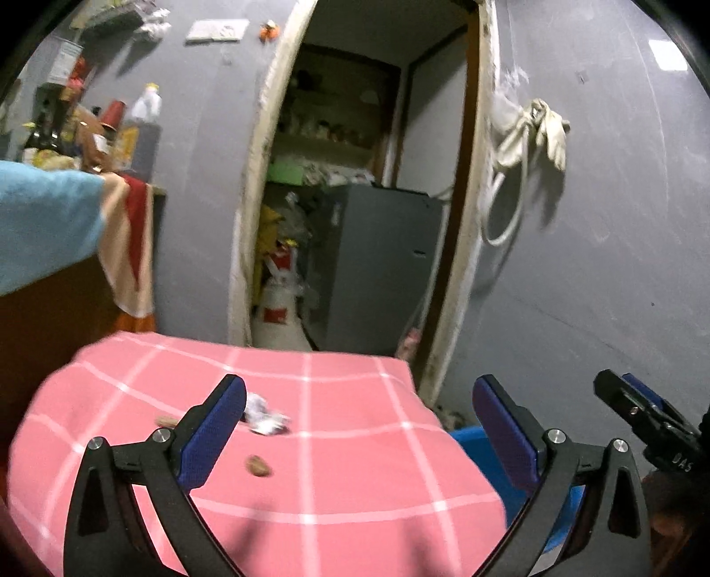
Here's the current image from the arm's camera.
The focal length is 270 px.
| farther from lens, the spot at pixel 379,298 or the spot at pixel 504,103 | the spot at pixel 379,298 |
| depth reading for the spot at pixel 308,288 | 5.0 feet |
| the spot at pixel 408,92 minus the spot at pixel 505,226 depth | 2.6 feet |
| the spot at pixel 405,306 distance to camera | 4.3 feet |
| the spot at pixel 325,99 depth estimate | 5.4 feet |
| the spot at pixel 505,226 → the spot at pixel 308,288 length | 3.5 feet |
